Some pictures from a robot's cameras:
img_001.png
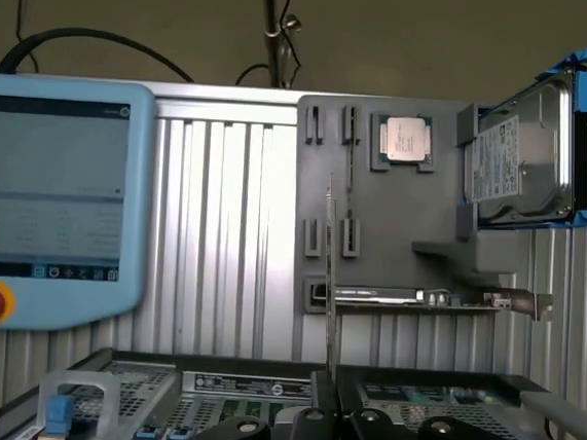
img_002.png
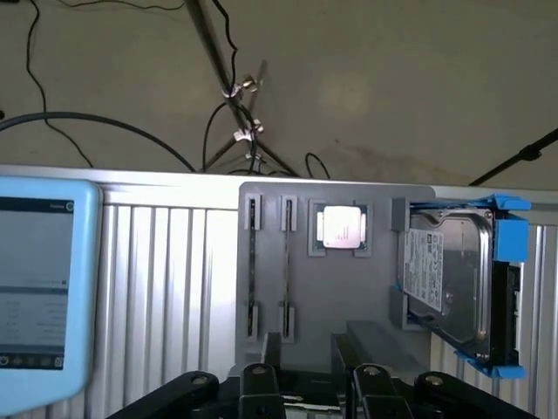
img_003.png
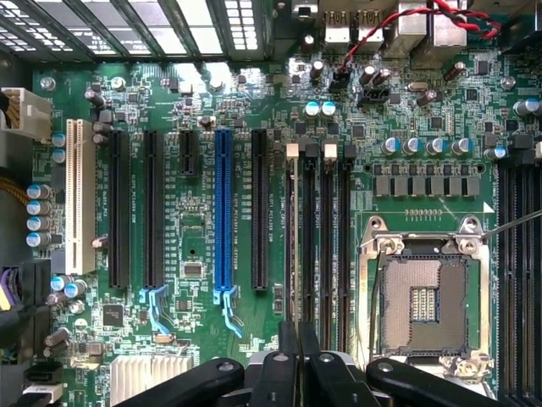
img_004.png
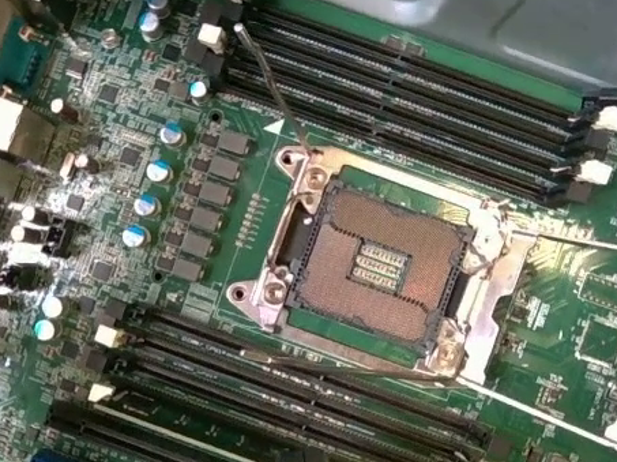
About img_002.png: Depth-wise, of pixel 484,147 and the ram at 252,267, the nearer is the ram at 252,267.
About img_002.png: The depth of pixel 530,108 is 1.242 m.
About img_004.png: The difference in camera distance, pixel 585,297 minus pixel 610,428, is 0.050 m.
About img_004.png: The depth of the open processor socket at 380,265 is 0.211 m.
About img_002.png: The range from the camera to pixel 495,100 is 1.239 m.
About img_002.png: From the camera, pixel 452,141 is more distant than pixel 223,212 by 0.864 m.
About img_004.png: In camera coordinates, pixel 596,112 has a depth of 0.207 m.
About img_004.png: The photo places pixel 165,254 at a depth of 0.206 m.
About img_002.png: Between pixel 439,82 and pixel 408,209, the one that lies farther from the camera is pixel 439,82.
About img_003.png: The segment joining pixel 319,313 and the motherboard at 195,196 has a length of 0.099 m.
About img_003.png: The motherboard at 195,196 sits 0.196 m from the camera.
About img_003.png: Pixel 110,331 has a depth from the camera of 0.196 m.
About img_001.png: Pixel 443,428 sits 0.098 m from the camera.
